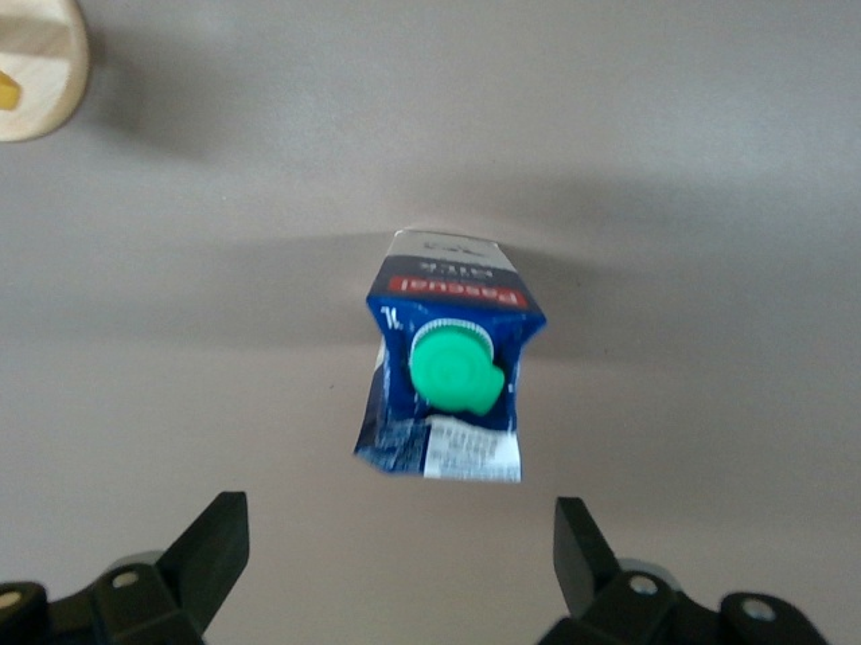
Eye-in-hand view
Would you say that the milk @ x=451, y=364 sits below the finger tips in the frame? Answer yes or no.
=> No
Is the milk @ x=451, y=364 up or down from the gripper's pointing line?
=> Up
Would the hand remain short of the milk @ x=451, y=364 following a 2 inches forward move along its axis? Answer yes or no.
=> No
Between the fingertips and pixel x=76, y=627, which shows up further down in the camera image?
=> Pixel x=76, y=627
